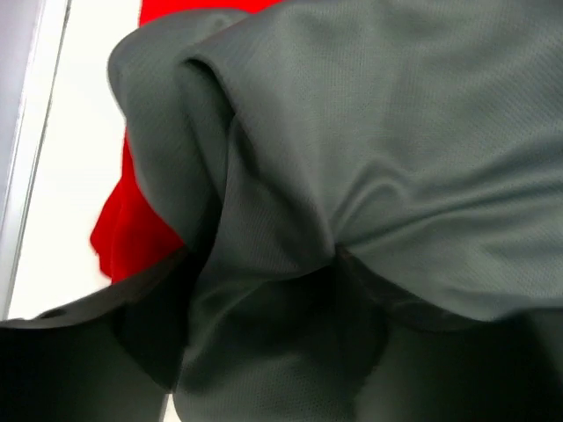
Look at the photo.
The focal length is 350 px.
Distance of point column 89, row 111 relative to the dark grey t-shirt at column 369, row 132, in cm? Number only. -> 12.9
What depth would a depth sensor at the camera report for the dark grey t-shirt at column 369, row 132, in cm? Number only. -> 13.0
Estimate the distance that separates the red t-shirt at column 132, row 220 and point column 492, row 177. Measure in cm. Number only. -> 13.9
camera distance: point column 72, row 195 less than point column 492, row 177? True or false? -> False.
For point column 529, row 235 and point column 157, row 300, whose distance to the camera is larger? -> point column 529, row 235
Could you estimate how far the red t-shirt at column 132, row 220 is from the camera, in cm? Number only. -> 12.8
